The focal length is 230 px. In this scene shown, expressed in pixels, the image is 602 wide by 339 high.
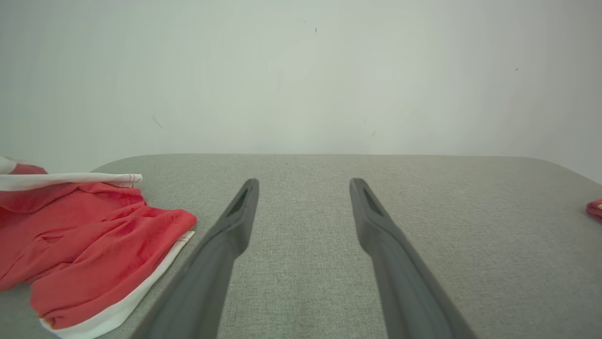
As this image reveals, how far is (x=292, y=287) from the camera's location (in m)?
0.195

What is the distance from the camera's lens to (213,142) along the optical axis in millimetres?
588

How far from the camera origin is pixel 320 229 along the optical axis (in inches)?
9.94

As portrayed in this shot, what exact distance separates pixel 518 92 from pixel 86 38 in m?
1.055

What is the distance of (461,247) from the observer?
0.785 ft

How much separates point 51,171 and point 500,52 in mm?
1194

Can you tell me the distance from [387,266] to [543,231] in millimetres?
342

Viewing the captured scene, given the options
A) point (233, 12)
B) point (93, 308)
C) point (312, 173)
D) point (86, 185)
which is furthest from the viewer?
point (233, 12)

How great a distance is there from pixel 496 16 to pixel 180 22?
717 mm

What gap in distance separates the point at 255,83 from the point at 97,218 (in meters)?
0.409

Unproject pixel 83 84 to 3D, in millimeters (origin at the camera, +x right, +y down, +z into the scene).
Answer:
(-498, -179, 510)

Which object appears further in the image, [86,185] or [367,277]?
[86,185]

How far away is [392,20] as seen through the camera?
504mm

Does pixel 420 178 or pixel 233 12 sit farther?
pixel 233 12

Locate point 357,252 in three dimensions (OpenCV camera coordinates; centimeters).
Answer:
(5.8, 8.9, 22.7)

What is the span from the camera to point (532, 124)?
0.630m

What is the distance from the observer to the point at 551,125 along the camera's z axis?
63.5cm

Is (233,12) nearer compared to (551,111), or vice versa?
(233,12)

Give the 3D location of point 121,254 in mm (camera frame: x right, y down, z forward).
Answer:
(-145, 76, 183)

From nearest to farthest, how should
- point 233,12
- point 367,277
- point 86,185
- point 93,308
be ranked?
point 93,308 < point 367,277 < point 86,185 < point 233,12

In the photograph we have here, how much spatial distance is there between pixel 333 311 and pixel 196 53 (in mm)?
548

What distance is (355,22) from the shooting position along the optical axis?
0.502m

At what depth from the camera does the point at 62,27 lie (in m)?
0.458
